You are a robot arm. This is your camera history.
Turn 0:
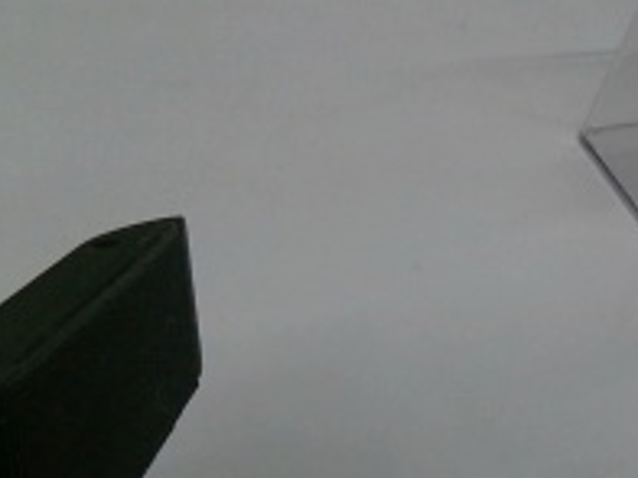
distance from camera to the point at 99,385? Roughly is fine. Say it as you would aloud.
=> Eight centimetres
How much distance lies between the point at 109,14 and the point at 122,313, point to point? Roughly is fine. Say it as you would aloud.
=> Twenty-two centimetres
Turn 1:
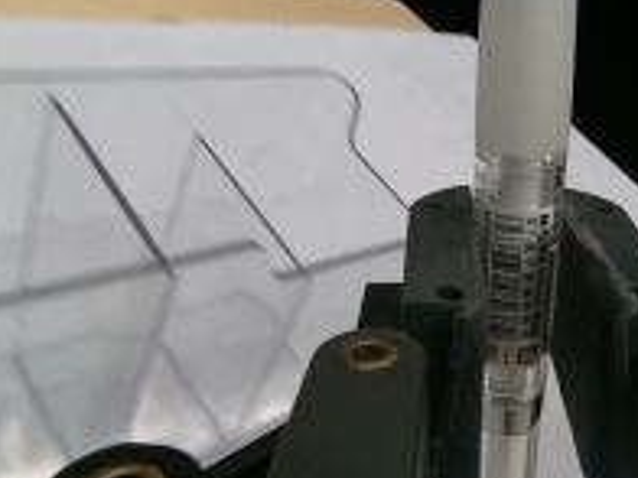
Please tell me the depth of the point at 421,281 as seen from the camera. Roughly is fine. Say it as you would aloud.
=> Nine centimetres
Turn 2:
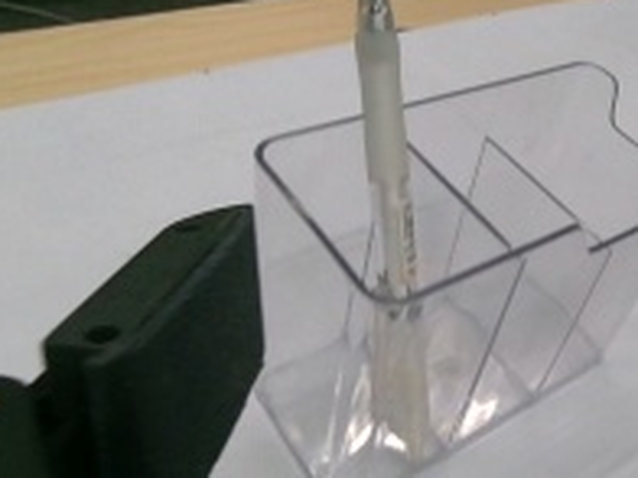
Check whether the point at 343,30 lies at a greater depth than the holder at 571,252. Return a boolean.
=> True
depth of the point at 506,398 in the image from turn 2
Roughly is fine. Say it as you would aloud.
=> Twenty-three centimetres
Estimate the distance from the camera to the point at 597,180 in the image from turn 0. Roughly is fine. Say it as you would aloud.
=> Twenty-five centimetres
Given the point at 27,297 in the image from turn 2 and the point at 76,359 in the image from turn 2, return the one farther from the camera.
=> The point at 27,297 in the image from turn 2
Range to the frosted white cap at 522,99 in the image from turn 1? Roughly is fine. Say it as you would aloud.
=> Nine centimetres
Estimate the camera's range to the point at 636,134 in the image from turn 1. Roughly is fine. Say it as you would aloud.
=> Seventy-eight centimetres
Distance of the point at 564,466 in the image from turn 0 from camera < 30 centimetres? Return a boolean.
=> True
